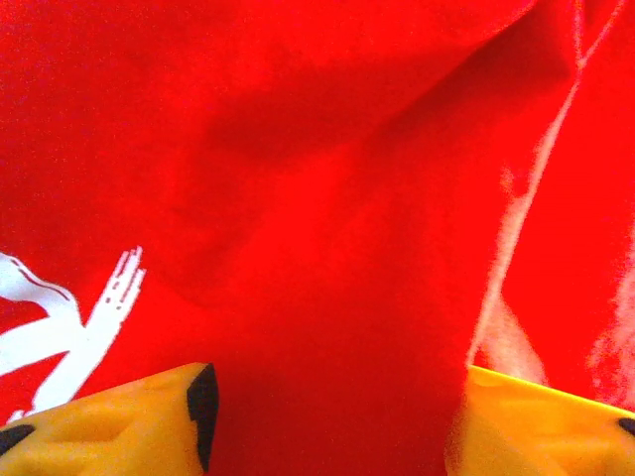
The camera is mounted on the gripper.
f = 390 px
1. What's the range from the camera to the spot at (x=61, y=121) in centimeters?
Approximately 9.9 cm.
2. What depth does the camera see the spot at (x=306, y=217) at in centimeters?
10.3 cm from the camera.
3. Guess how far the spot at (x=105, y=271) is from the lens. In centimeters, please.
Close to 10.1 cm.
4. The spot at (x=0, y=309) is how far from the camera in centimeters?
The spot at (x=0, y=309) sits about 9.9 cm away.
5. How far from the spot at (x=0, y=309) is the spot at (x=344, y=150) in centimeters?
Estimated: 9.8 cm.
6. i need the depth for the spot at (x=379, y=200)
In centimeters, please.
I'd estimate 10.0 cm.
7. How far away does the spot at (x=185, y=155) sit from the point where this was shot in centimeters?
10.1 cm from the camera.
